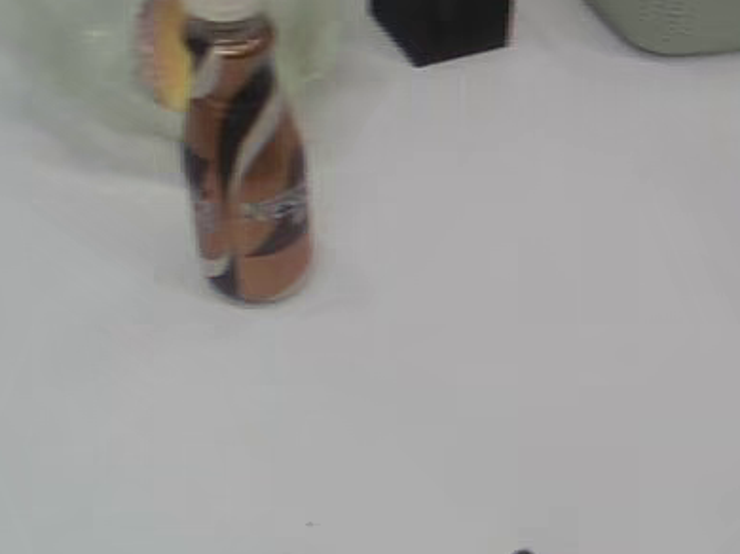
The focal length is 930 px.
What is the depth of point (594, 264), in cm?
50.5
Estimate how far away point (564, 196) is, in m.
0.539
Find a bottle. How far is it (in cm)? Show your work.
Location: (241, 148)
Edges: (185, 134), (295, 126)
Apparent size = √((295 - 185)² + (134 - 126)²) = 110 px
Physical size ≈ 4.8 cm
Depth = focal length × physical size / apparent size = 930 × 4.8 / 110 = 40.6 cm
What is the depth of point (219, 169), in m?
0.410
